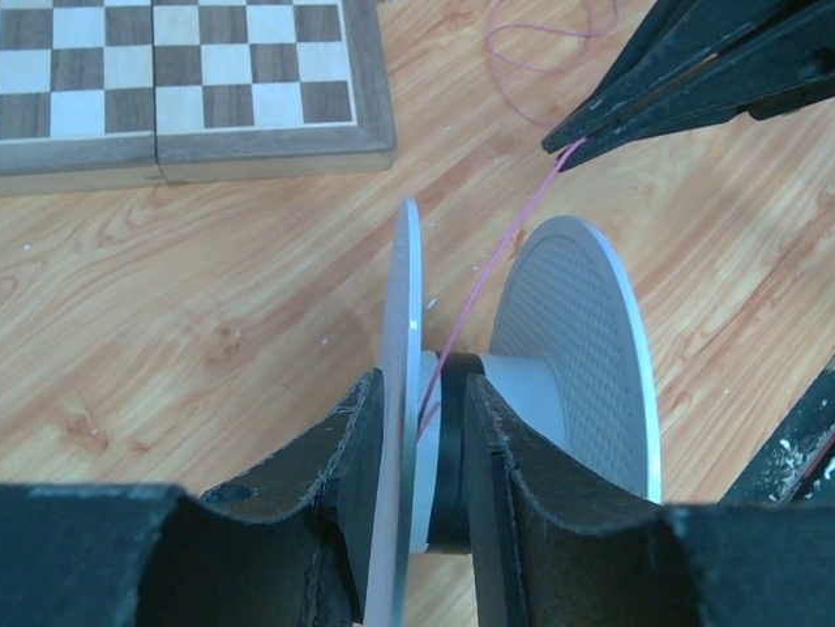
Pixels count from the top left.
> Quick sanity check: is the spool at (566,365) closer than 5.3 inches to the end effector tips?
yes
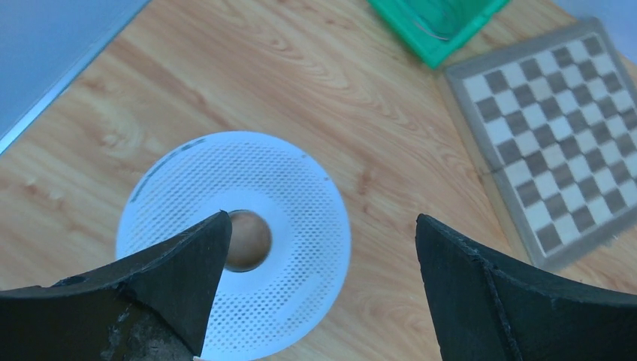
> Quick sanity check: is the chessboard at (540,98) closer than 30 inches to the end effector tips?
yes
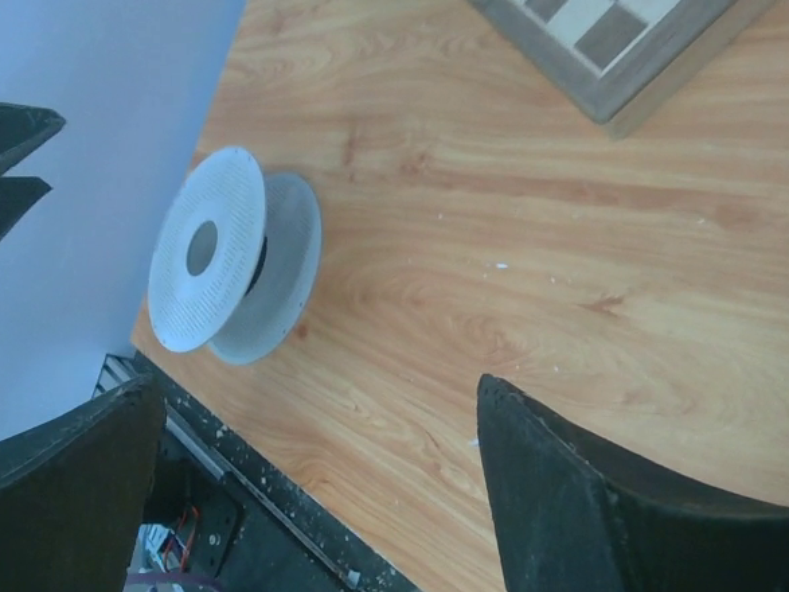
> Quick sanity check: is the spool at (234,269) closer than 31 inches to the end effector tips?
yes
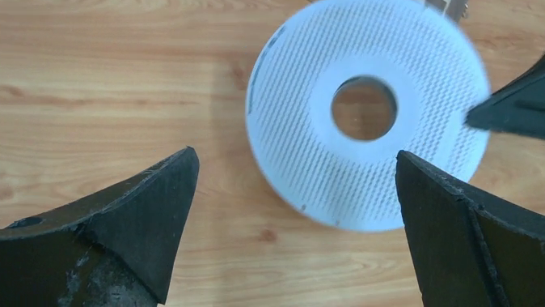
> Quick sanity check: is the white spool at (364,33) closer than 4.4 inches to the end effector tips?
no
